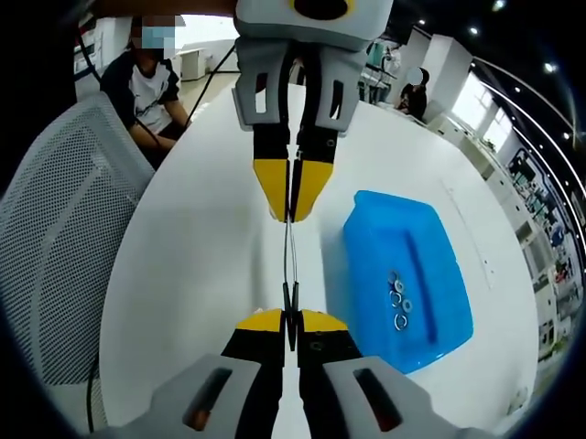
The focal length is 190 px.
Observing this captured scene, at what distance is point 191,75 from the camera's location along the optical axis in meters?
2.60

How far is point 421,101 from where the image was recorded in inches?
61.61

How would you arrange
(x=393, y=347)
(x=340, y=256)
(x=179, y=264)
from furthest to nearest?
(x=340, y=256), (x=179, y=264), (x=393, y=347)

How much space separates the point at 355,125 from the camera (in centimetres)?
42.0

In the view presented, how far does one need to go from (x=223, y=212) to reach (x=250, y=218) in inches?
1.17

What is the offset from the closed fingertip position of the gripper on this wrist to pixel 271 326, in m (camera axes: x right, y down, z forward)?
(-0.015, -0.012, -0.041)

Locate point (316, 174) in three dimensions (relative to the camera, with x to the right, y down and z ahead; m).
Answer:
(0.014, -0.031, 0.119)

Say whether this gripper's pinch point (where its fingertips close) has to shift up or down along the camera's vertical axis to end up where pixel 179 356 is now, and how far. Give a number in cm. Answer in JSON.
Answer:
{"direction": "down", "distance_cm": 4.4}

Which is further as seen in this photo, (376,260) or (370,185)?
(370,185)

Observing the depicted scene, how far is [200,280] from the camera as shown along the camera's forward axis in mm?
151

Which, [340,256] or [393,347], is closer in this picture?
[393,347]

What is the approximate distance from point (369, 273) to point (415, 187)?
0.26m

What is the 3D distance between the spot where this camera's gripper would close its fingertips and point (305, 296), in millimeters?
38

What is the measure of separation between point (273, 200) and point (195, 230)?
103 mm

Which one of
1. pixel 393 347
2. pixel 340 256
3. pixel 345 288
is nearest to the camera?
pixel 393 347

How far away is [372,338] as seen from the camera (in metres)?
0.12

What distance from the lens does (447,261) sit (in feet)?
0.54

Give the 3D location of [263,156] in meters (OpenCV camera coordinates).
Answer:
(-0.019, -0.040, 0.110)

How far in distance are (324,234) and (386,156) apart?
0.874 ft

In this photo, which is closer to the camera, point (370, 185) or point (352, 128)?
point (370, 185)

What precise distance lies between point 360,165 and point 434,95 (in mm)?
4324

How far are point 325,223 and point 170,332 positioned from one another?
0.19m

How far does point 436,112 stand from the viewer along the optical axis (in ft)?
4.81

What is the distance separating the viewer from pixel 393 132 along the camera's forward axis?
476 millimetres

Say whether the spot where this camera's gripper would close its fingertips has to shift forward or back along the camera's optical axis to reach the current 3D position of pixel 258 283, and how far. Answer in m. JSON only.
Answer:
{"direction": "forward", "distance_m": 0.036}

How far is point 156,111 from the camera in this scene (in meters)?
0.56

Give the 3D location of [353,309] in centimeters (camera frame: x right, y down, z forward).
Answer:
(5.5, 8.0, 16.2)
